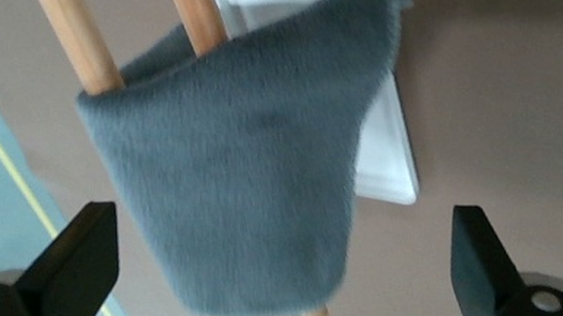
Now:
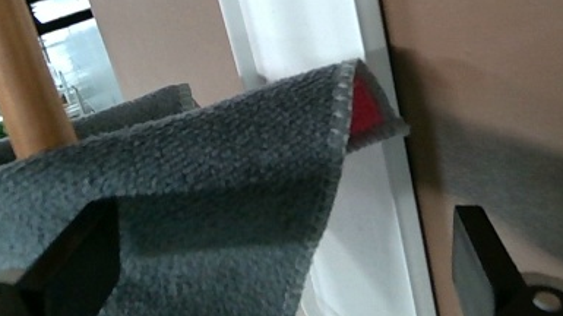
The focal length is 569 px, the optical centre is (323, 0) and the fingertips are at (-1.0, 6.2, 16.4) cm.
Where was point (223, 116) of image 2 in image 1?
[325, 7]
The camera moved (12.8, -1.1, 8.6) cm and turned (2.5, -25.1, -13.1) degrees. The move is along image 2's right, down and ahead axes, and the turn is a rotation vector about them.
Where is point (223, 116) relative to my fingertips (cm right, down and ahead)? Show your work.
Match in image 1: (325, 7)
Lens distortion: small
With the camera's turn undone = (325, 7) rotated by (-2.5, 25.1, 13.1) degrees = (585, 65)
Disparity in x = 585 - 223 = 362 px
Pixels from centre = 585 - 323 = 262 px
Depth = (focal length * move right - pixels from centre * move ahead) / disparity = (569 * 12.8 - 262 * 8.6) / 362 = (7283.2 - 2253.2) / 362 = 5030 / 362 = 13.9 cm
Right of the camera = (x - centre x) * depth / focal length = (223 - 323) * 13.9 / 569 = -2.4 cm
Down from the camera = (y - centre y) * depth / focal length = (116 - 0) * 13.9 / 569 = 2.8 cm
From the fingertips = (right, down, depth) - fingertips = (-2.4, 2.8, 13.9) - (-1.0, 6.2, 16.4) = (-1.4, -3.4, -2.5) cm
Is that point where the fingertips would close? no
